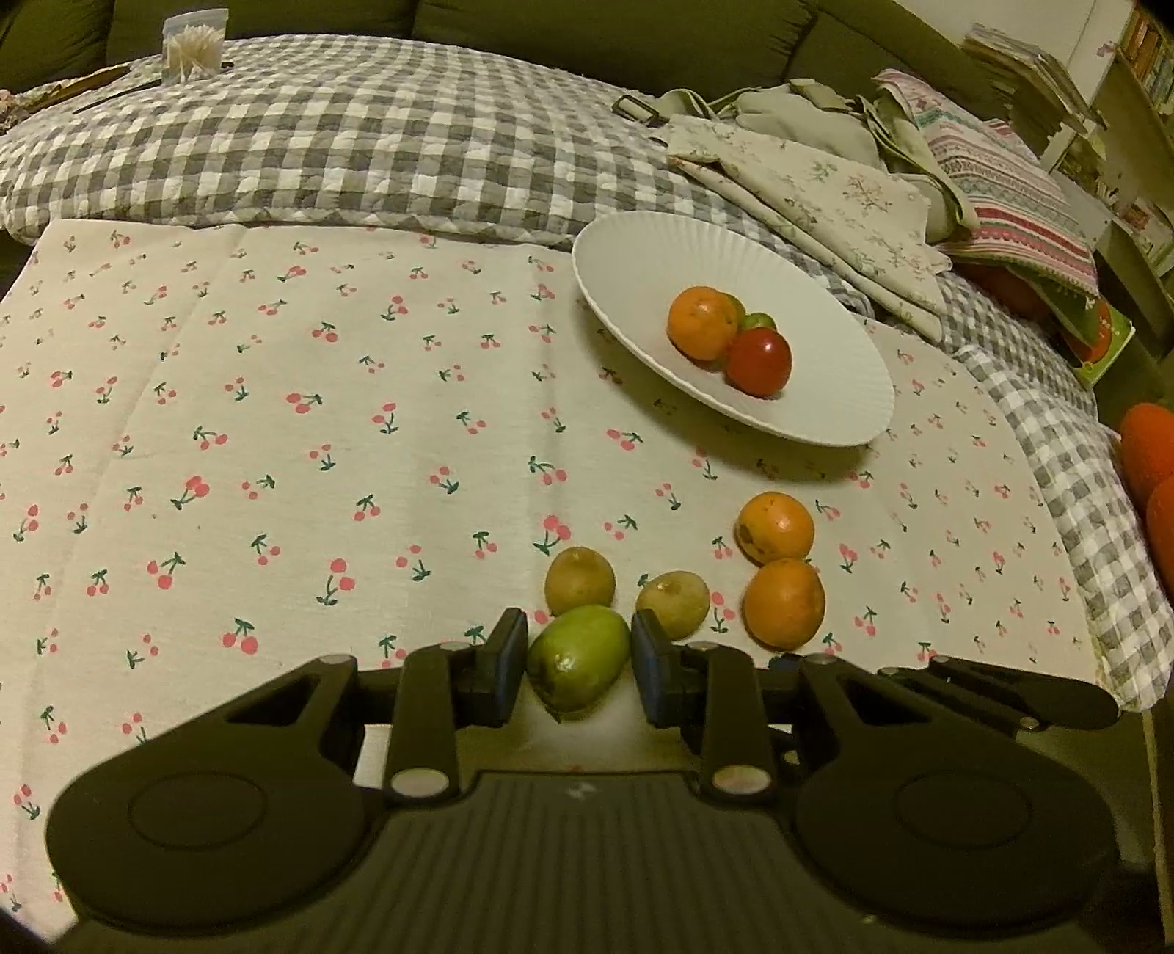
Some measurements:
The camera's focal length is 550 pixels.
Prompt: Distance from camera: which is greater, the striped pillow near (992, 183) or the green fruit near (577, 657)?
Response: the striped pillow

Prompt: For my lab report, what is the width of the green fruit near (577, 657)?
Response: 3.4 centimetres

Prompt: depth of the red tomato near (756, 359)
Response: 27.7 centimetres

